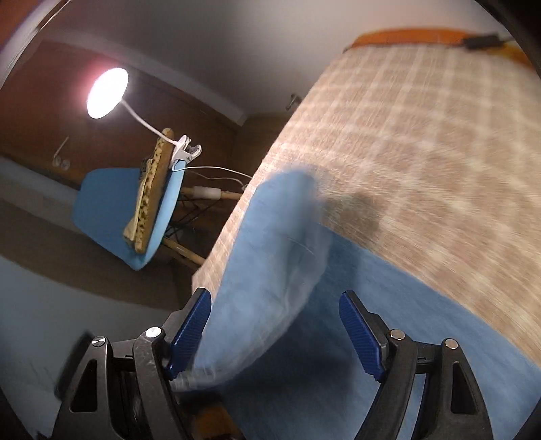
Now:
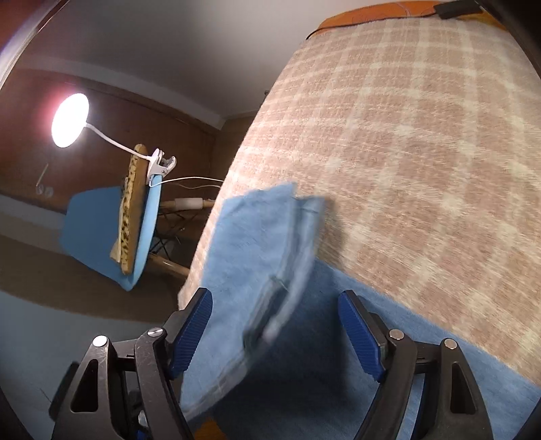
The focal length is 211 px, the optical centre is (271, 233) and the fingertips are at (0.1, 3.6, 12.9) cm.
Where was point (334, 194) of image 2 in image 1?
[366, 190]
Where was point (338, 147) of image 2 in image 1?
[371, 152]
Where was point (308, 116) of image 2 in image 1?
[345, 123]
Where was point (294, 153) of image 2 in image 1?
[330, 152]
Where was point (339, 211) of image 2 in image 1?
[369, 204]
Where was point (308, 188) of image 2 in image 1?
[343, 183]
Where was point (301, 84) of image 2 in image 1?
[338, 93]
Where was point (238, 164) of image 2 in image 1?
[273, 157]
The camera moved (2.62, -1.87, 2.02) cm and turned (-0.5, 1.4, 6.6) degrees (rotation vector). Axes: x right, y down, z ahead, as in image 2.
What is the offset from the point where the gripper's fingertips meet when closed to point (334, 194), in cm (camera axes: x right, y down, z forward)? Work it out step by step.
In image 1: (366, 190)
Lens distortion: too large to triangulate
Estimated depth ~ 14.2 cm
Right of the camera ~ 4.4 cm
Down from the camera ~ -2.7 cm
Offset = (right, down, depth) - fingertips = (4.4, -2.7, 14.2) - (0.1, 3.6, 12.9) = (4.3, -6.3, 1.3) cm
Is that point where the fingertips would close? no
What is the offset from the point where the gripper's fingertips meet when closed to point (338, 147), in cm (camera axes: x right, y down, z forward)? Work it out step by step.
In image 1: (371, 152)
Lens distortion: too large to triangulate
Estimated depth ~ 14.8 cm
Right of the camera ~ 5.2 cm
Down from the camera ~ -6.6 cm
Offset = (right, down, depth) - fingertips = (5.2, -6.6, 14.8) - (0.1, 3.6, 12.9) = (5.1, -10.2, 1.9) cm
Is that point where the fingertips would close? no
